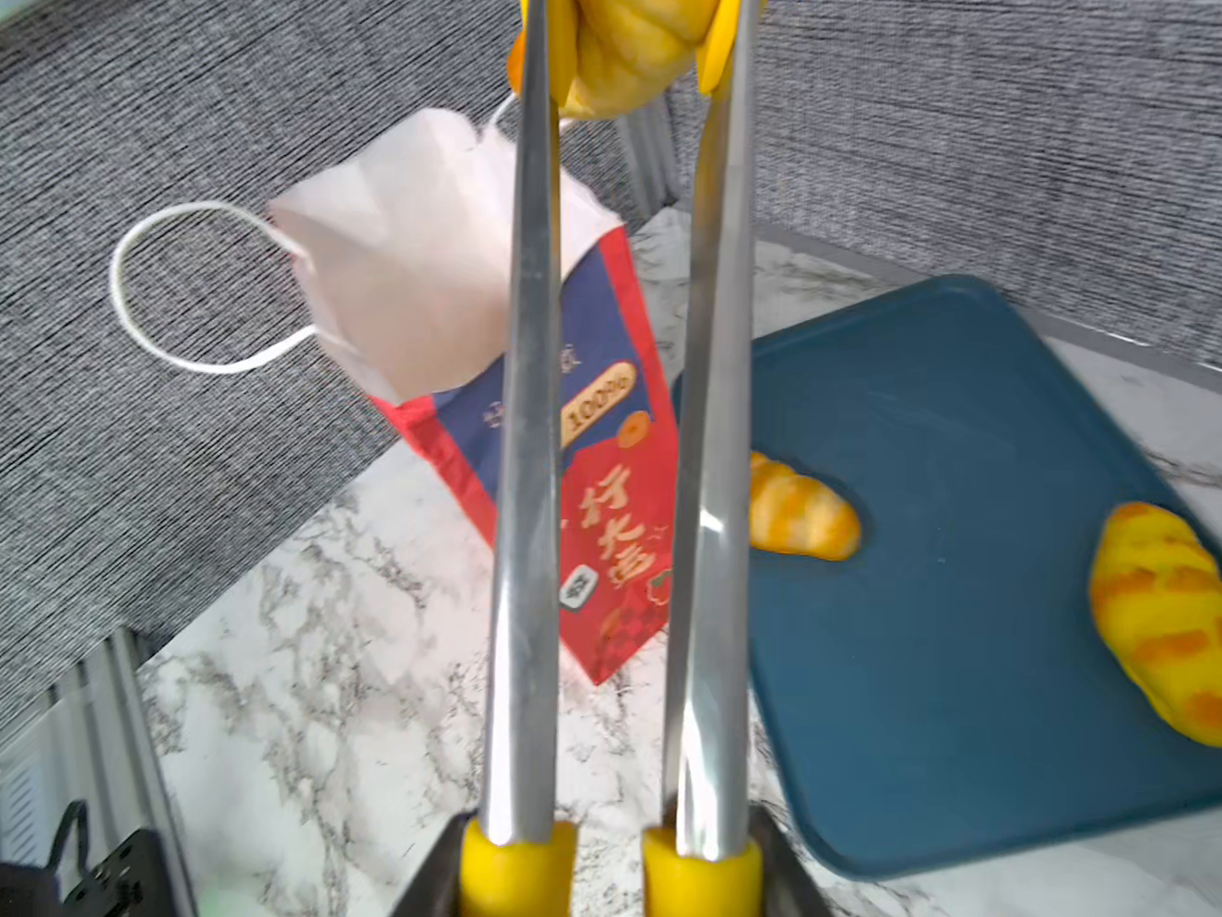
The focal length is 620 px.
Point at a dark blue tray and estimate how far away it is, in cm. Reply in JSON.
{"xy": [966, 732], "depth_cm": 34.1}
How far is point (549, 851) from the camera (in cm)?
7.4
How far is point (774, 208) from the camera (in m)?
0.638
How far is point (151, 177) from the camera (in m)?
0.475
